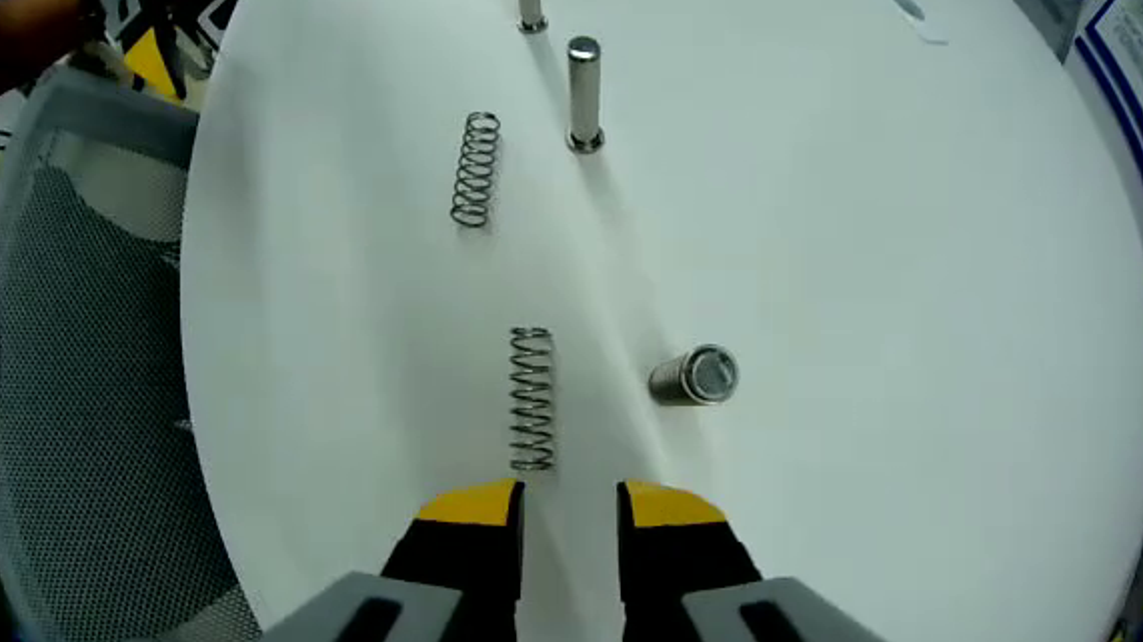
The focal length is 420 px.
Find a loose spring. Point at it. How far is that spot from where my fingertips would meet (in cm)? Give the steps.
Where the fingertips would meet: at (584, 478), depth ≈ 12.5 cm
Loose spring: at (531, 397), depth ≈ 15.2 cm
Forward = object depth - fingertip depth = 15.2 - 12.5 = 2.7 cm
Right of the fingertips ≈ -1.9 cm
Down from the fingertips ≈ -2.1 cm
Distance = sqrt(forward^2 + right^2 + down^2) = sqrt(2.7^2 + (-1.9)^2 + (-2.1)^2) = 3.9 cm
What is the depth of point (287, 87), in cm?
20.3
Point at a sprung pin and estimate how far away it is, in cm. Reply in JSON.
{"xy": [695, 375], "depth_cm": 10.1}
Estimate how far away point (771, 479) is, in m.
0.140
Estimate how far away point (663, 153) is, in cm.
17.8
